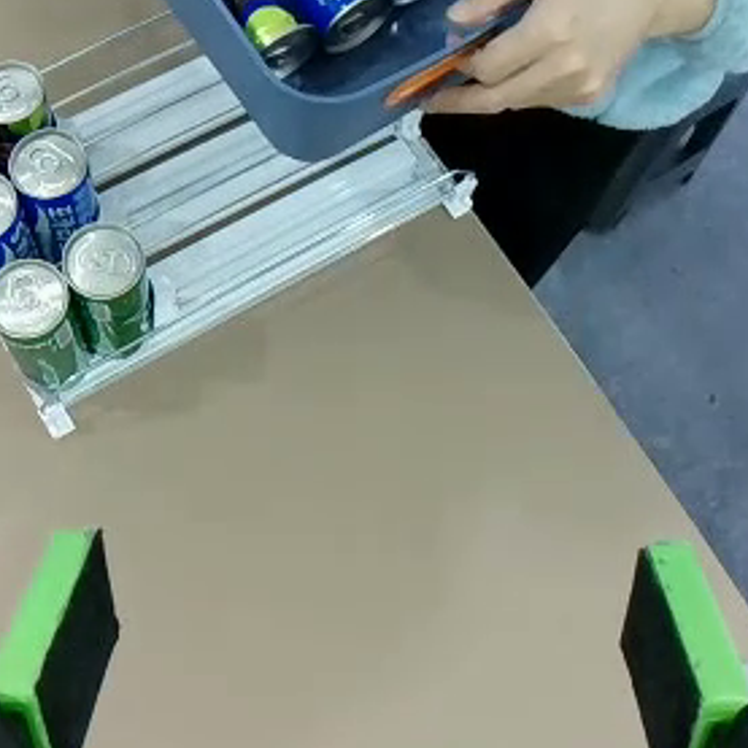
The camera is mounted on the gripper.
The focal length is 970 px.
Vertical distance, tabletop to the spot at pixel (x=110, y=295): 13.5 centimetres
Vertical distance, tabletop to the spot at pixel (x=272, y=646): 0.0 centimetres
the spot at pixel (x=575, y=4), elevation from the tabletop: 31.0 centimetres
